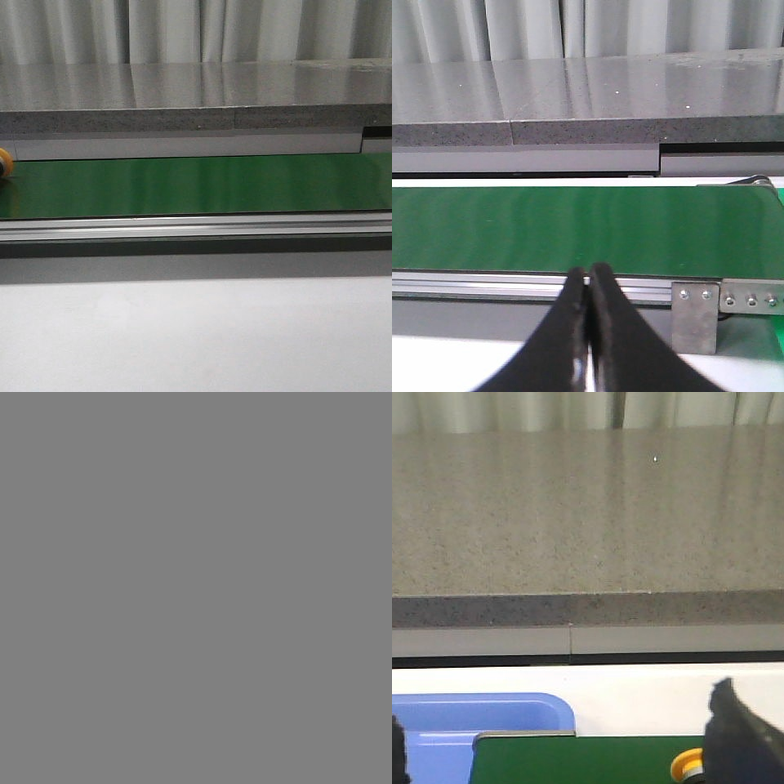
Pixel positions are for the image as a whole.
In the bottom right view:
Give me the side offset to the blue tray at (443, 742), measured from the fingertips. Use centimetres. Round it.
10 centimetres to the left.
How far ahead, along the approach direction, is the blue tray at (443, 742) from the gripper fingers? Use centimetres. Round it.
32 centimetres more.
